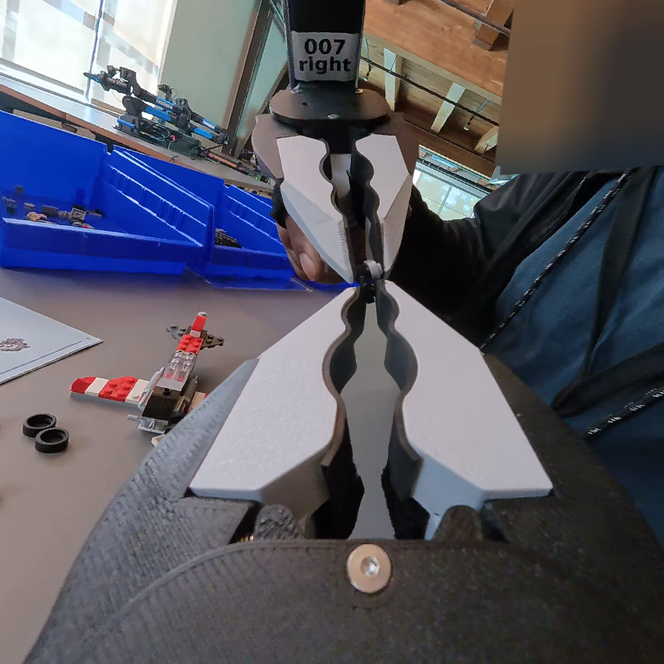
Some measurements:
Q: Kindly provide the distance between pixel [583, 374] and pixel [75, 640]. I need it in inches.
A: ~9.8 inches
Q: What depth would a depth sensor at the camera report for pixel [583, 374] (inches)?
A: ~8.3 inches
Q: Estimate the distance from the camera to pixel [572, 318]. I need it in inches.
A: ~9.3 inches
Q: Give the depth of pixel [75, 640] relative to the camera. I need it in inches.
A: ~2.0 inches
Q: Could you work out the distance between pixel [41, 269] and pixel [389, 340] (inches)?
A: ~16.8 inches
Q: Could you estimate how far pixel [419, 309] is from the camera (inches)?
A: ~4.4 inches
